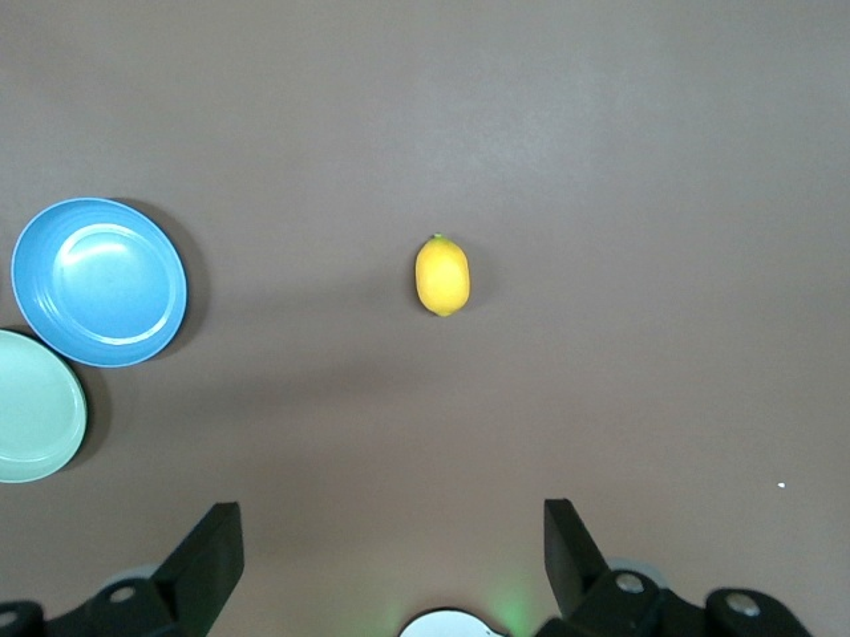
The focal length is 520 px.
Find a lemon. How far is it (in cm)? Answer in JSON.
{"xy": [441, 259], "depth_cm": 56.5}
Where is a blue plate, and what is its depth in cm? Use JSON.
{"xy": [98, 278], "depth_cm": 61.0}
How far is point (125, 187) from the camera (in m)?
0.593
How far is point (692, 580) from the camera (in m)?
0.711
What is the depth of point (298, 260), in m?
0.613
